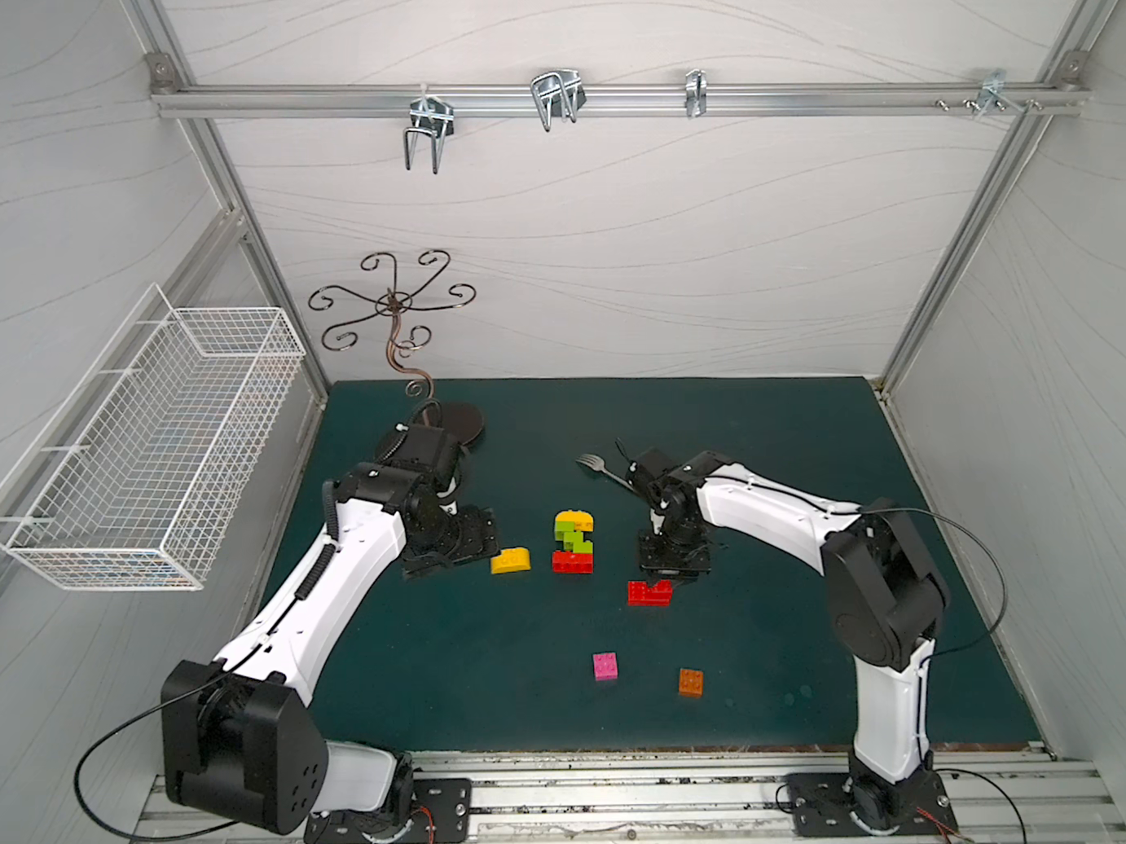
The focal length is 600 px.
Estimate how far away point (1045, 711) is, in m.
0.877
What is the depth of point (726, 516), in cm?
65.9
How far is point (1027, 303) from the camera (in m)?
0.900
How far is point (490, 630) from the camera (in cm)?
90.7
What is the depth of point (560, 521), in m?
0.995
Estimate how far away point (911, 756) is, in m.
0.631
